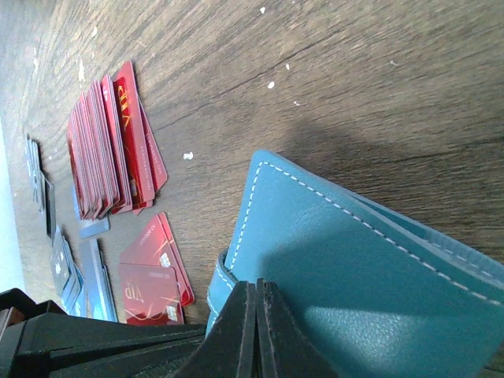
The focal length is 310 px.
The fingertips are 23 mm off the table.
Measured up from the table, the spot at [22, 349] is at 72 mm.
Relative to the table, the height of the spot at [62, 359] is 61 mm.
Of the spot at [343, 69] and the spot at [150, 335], the spot at [150, 335] is higher.
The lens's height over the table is 87 mm.
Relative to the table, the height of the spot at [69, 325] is 55 mm.
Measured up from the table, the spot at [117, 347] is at 43 mm.
